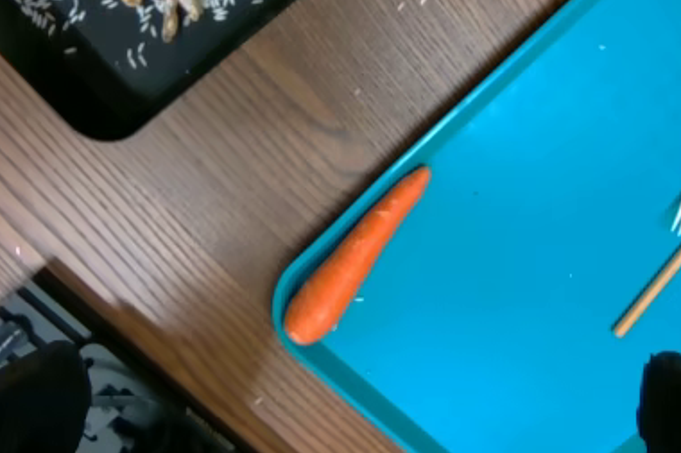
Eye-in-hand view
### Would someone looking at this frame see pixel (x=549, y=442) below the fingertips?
yes

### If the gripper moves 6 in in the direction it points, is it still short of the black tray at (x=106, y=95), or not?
yes

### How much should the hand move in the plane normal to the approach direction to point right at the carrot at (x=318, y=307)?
1.2 in to the left and 6.4 in down

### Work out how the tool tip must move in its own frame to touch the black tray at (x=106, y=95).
6.0 in to the left, 1.6 in down and 10.0 in forward

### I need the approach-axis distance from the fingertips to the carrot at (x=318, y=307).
8.4 in

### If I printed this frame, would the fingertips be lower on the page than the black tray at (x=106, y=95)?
yes

